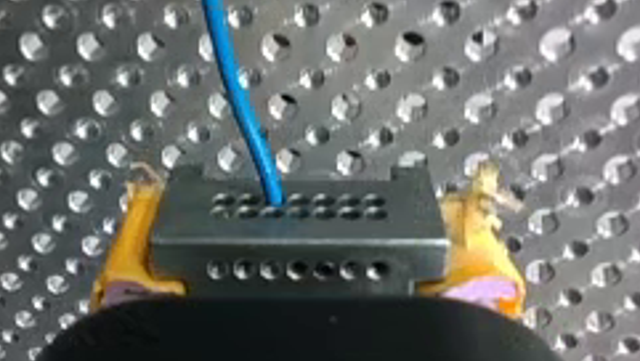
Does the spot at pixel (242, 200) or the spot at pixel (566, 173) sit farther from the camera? spot at pixel (566, 173)
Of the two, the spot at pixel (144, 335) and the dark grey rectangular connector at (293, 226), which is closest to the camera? spot at pixel (144, 335)
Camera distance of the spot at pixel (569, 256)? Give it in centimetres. 26.0
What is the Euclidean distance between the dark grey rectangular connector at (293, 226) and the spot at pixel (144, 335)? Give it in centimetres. 4.1
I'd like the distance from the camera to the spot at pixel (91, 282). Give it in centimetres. 30.8
